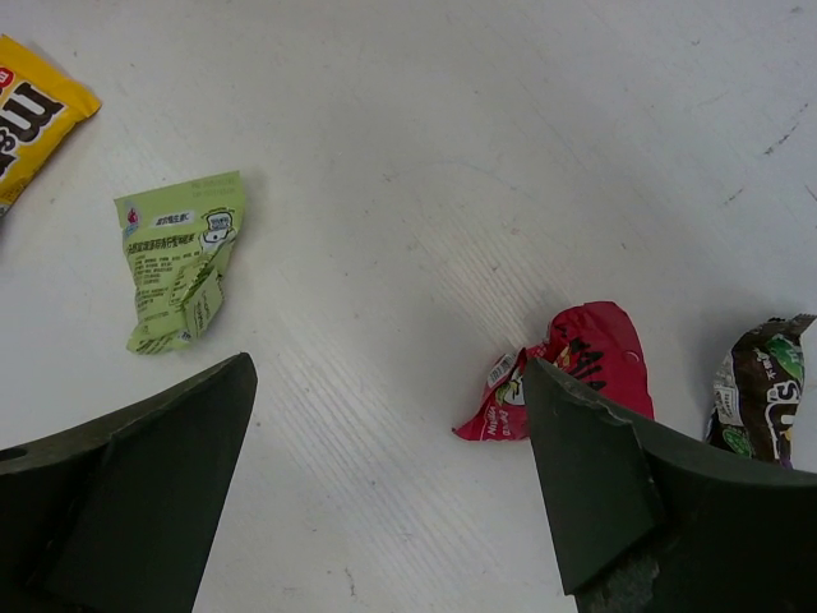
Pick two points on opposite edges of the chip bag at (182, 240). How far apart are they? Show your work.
Physical span ≈ 8.9 cm
Endpoints: (178, 185), (191, 343)
Apparent span = √((191 − 178)² + (343 − 185)²) = 159 px
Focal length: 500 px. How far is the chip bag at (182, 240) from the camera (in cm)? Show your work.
Distance from the camera = focal length × physical span ÷ apparent span = 500 × 8.9 ÷ 159 = 28.0 cm
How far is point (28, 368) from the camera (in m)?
0.297
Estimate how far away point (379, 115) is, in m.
0.278
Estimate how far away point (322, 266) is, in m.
0.280
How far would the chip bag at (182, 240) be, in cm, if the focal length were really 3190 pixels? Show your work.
Distance from the camera = focal length × physical span ÷ apparent span = 3190 × 8.9 ÷ 159 = 178.6 cm
